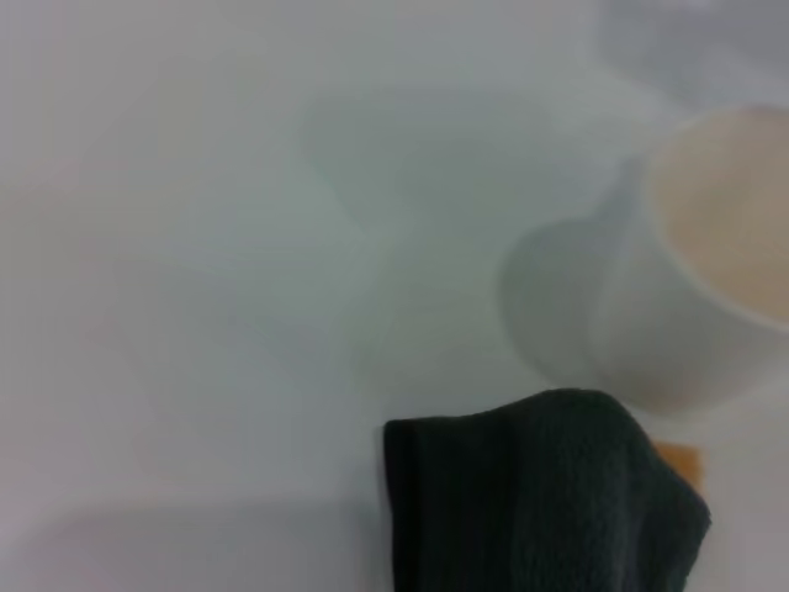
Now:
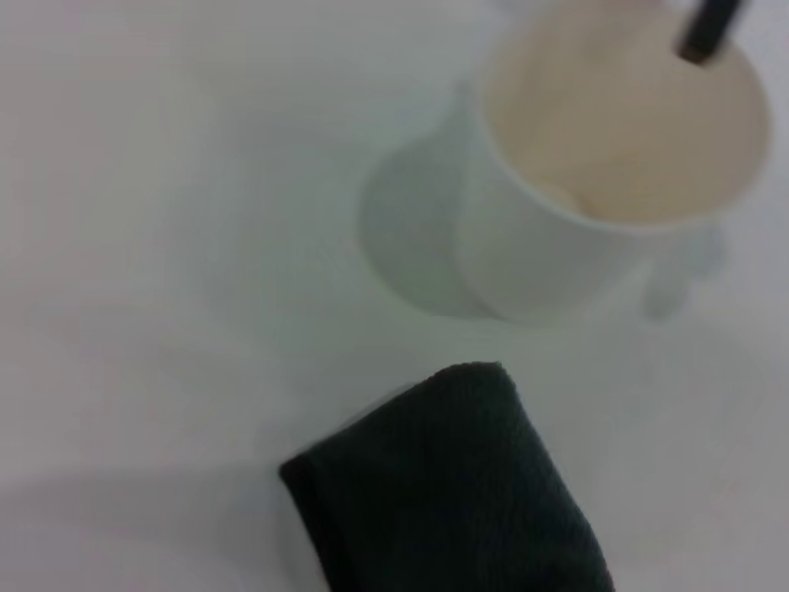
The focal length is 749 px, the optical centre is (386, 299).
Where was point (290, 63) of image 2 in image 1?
[503, 114]
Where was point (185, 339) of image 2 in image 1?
[384, 336]
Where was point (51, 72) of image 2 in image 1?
[298, 91]
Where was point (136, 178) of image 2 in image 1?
[358, 190]
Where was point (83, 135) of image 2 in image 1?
[318, 147]
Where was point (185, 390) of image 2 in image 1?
[379, 380]
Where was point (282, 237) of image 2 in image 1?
[480, 263]
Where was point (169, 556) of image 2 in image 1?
[348, 525]
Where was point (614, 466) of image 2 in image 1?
[777, 534]
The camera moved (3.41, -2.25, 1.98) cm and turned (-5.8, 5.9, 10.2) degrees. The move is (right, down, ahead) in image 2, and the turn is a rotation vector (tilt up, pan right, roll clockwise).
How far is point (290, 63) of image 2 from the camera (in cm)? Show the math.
Match in image 1: (503, 114)
Lens distortion: small
Without the rotation = (503, 114) rotated by (5.8, -5.9, -10.2) degrees = (386, 22)
Shift in x = 386 - 290 = 96 px
Pixels from centre = 386 - 386 = 0 px
Depth = (focal length · move right - pixels from centre · move ahead) / shift = (749 · 3.41 - 0 · 1.98) / 96 = (2554.09 - 0) / 96 = 2554.09 / 96 = 26.6 cm
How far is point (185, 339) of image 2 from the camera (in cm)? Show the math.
Match in image 1: (384, 336)
Lens distortion: small
Without the rotation = (384, 336) rotated by (5.8, -5.9, -10.2) degrees = (307, 267)
Shift in x = 307 - 185 = 122 px
Pixels from centre = 307 - 386 = -79 px
Depth = (focal length · move right - pixels from centre · move ahead) / shift = (749 · 3.41 - (-79) · 1.98) / 122 = (2554.09 - (-156.42)) / 122 = 2710.51 / 122 = 22.2 cm
